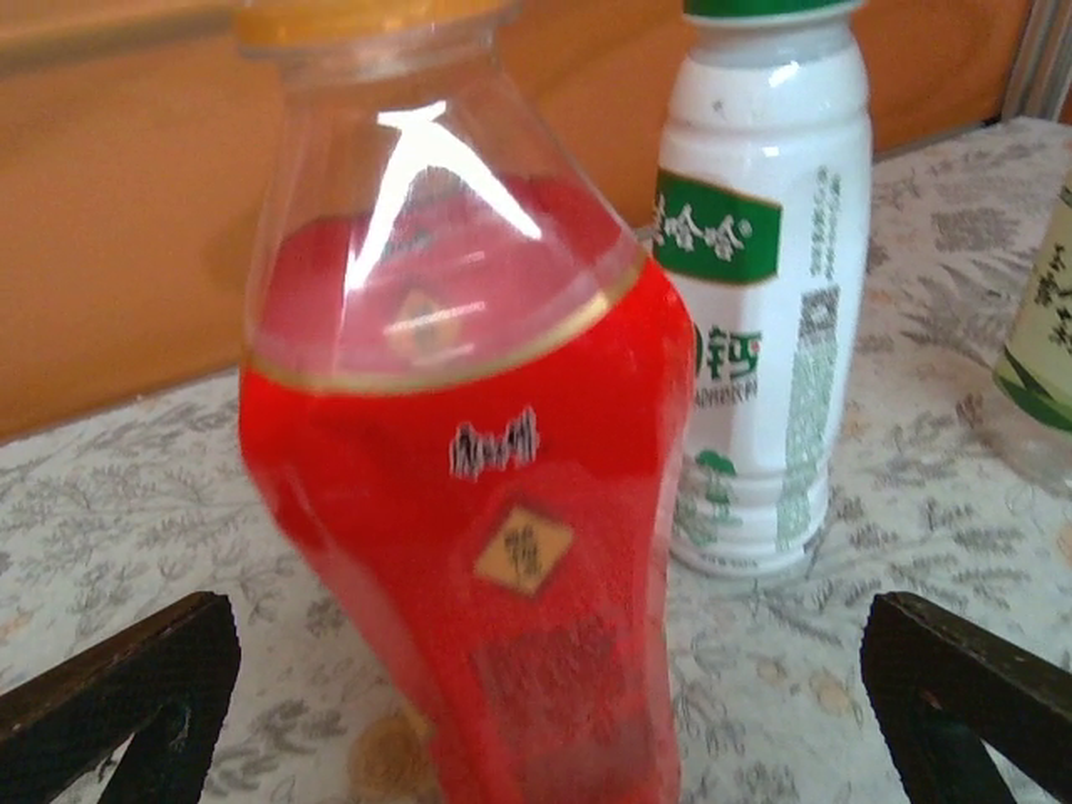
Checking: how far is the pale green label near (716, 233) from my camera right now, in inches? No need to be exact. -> 6
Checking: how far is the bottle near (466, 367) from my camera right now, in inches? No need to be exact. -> 3
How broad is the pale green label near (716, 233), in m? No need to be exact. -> 0.03
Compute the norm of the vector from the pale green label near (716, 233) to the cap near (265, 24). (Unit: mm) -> 124
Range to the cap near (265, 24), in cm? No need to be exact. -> 6
